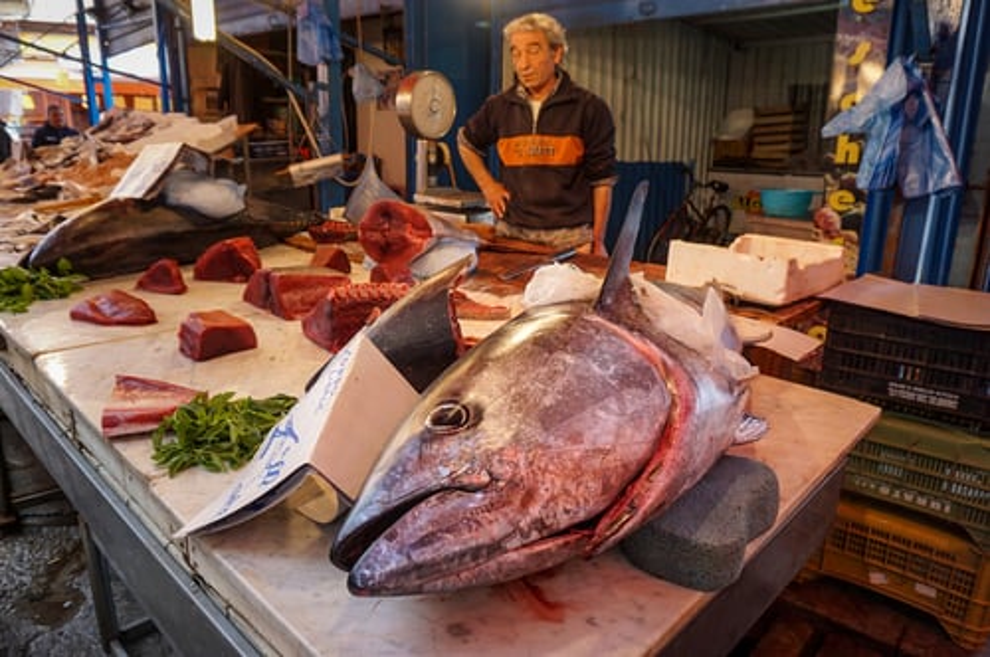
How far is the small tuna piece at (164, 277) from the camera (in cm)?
285.7
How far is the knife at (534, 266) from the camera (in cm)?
307.8
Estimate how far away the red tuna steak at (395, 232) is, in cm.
272.7
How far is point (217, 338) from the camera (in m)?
2.051
